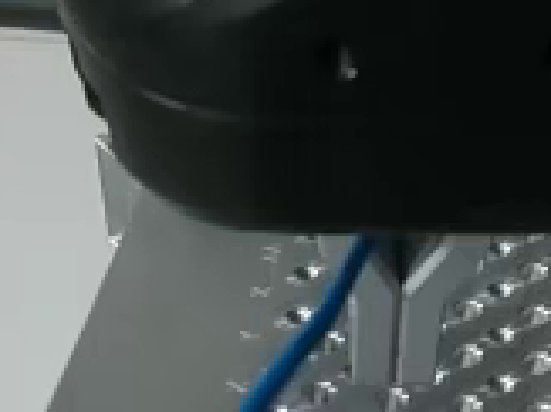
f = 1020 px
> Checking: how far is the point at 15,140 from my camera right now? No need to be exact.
Somewhere near 62 in.
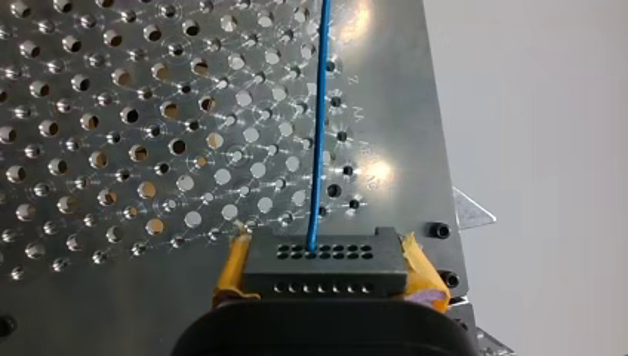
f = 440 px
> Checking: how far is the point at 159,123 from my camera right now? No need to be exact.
Somewhere near 9 in.
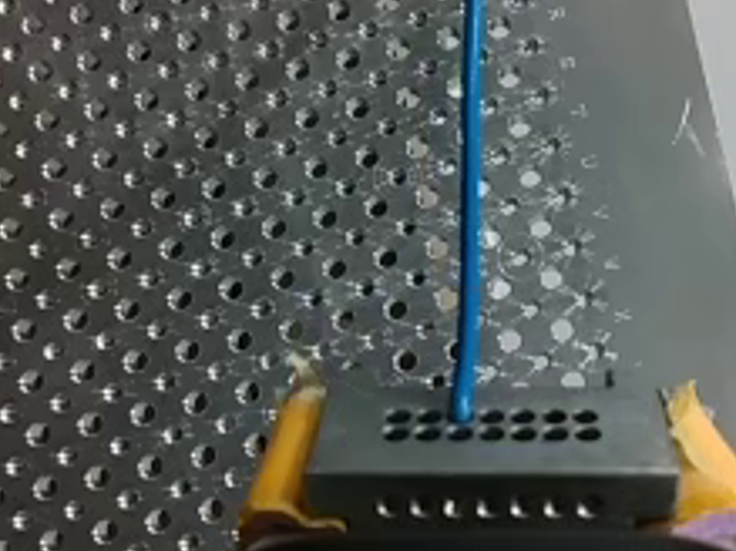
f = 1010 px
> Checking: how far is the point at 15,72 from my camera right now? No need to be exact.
Somewhere near 16 in.
